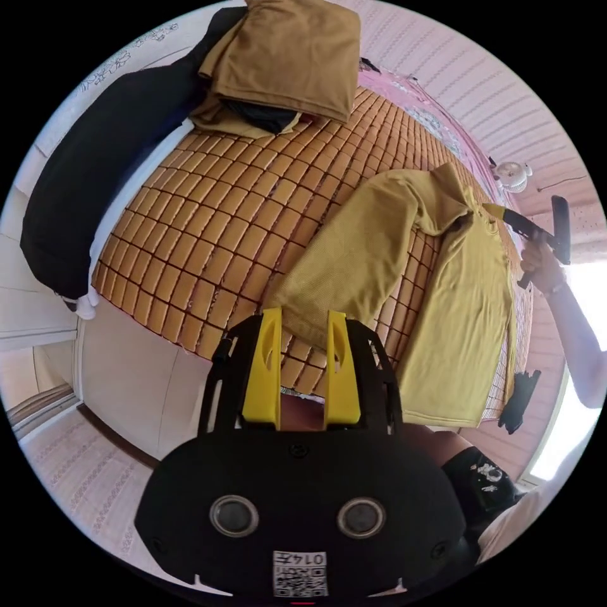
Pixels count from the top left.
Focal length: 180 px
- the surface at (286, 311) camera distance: 18 cm
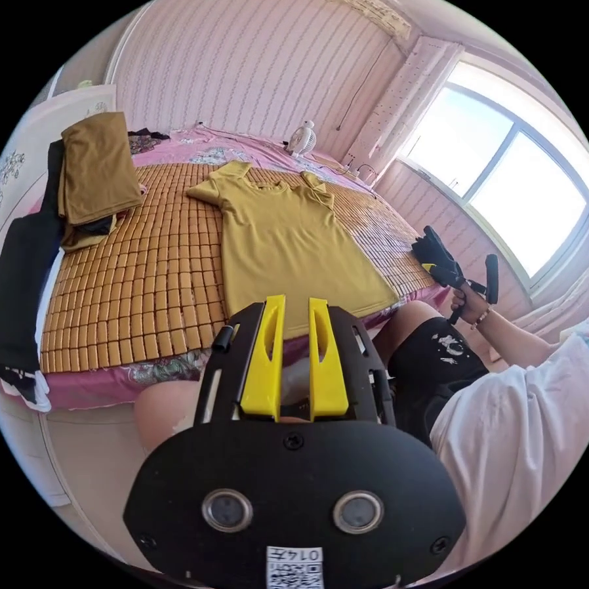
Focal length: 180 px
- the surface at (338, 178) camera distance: 113 cm
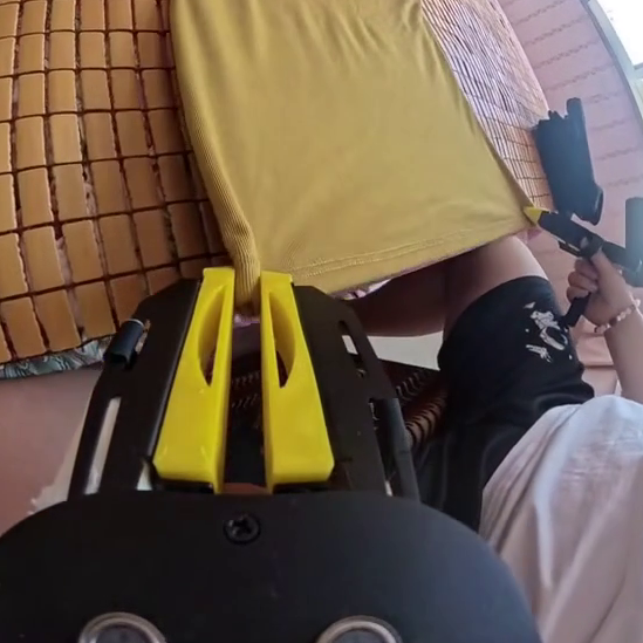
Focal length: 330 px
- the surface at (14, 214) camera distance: 13 cm
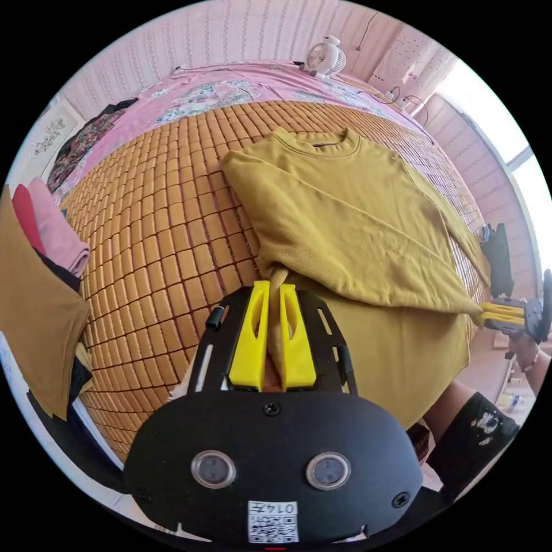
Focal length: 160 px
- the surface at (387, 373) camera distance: 18 cm
